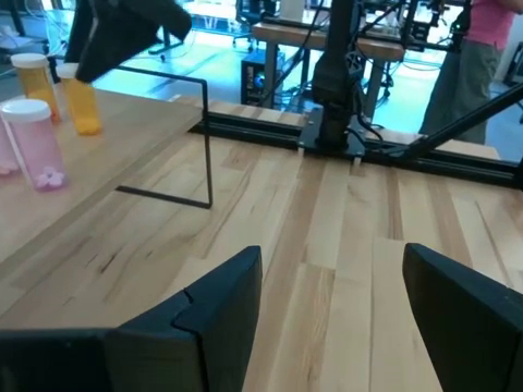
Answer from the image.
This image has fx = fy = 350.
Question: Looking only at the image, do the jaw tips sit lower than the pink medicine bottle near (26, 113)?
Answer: yes

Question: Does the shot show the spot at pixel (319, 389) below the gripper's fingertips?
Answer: yes

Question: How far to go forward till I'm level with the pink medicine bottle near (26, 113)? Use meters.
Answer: 0.136m

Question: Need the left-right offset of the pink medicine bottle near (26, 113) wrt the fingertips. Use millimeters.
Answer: 189mm left

